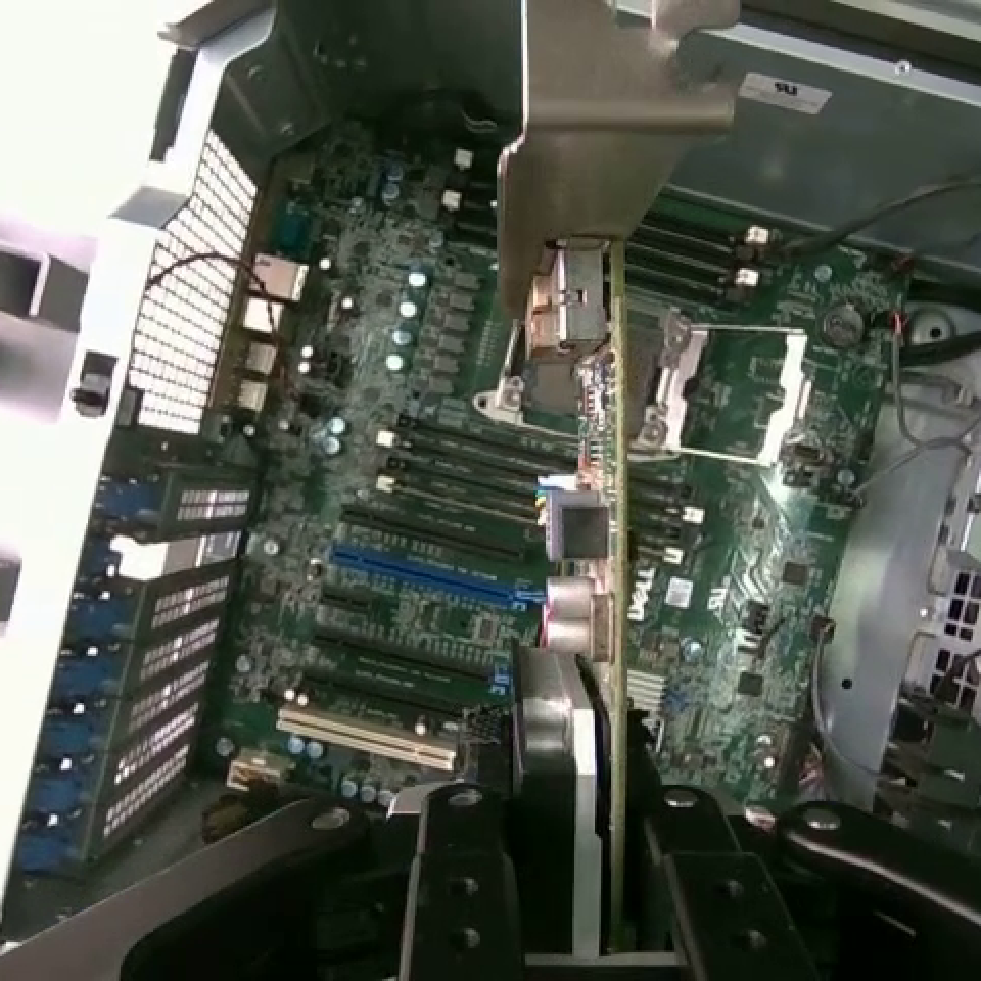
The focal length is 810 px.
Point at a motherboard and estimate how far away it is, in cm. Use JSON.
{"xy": [415, 428], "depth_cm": 38.5}
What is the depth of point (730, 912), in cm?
8.0
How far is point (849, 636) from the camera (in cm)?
41.1
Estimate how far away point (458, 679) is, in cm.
39.2
